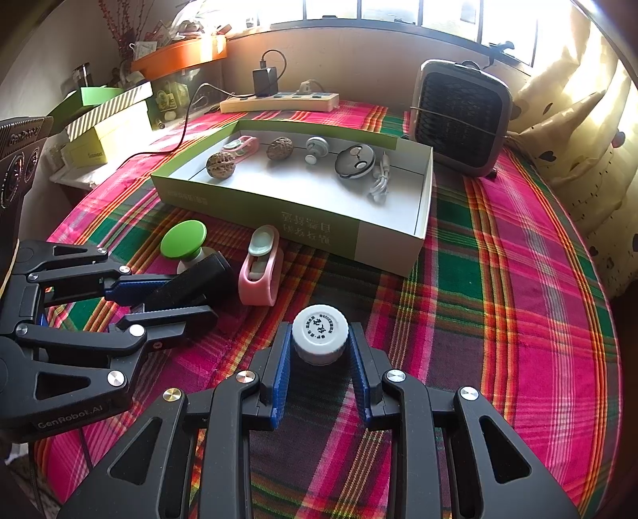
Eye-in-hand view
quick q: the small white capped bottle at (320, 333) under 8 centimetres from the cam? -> no
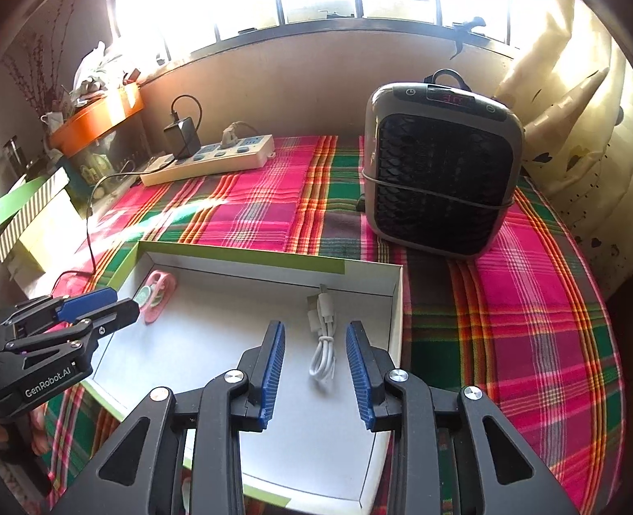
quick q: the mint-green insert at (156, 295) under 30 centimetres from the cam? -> yes
